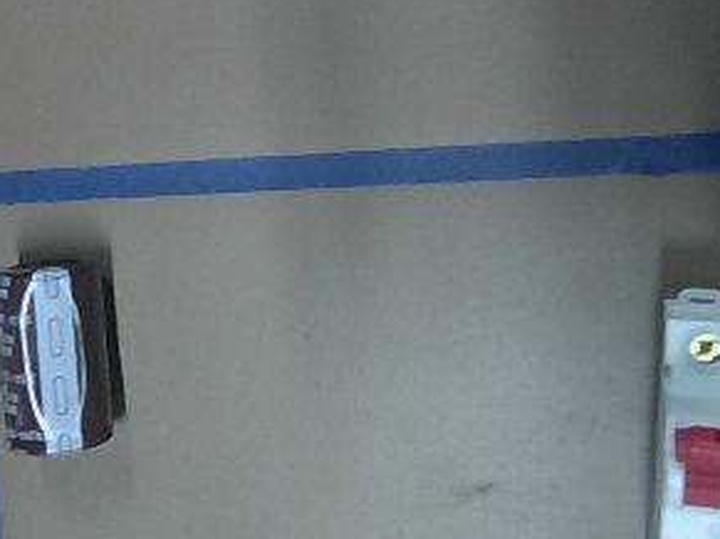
distance from camera to the spot at pixel <367, 48> in inches?

12.1

Straight-line distance, the spot at pixel <120, 233> to the spot at pixel <444, 535> in inches?

5.0

Based on this photo, what's the distance between the spot at pixel <367, 48> and the spot at pixel <535, 312> in inches?

3.3

I need the actual distance from the spot at pixel <407, 270> to the spot at pixel <607, 320>, not the on-screen one. I need it in inches.

2.2

At what distance from the camera does the spot at pixel <444, 535> appear in inches?

12.7

distance from camera to the spot at pixel <120, 233> in inches?

13.0

